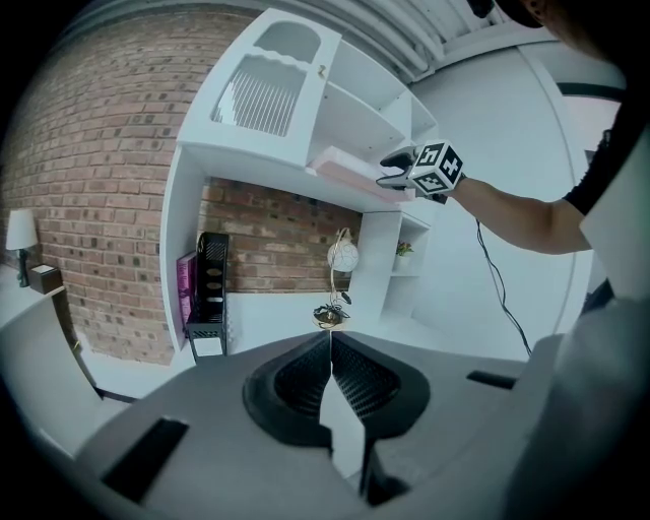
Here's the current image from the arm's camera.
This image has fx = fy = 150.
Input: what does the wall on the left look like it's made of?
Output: Reddish-brown brick
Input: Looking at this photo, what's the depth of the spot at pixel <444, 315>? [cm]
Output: 66.4 cm.
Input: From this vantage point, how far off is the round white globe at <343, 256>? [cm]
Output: 58.6 cm.
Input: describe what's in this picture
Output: A wide-angle gripper view of a white desk with a hutch against a brick wall, with a black rack, a round white object on a stand and a small plant, while a person at right reaches toward a pale pink item on a shelf with a device bearing a black-and-white marker cube.
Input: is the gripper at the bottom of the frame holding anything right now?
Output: No, there's nothing visible between its black fingers.
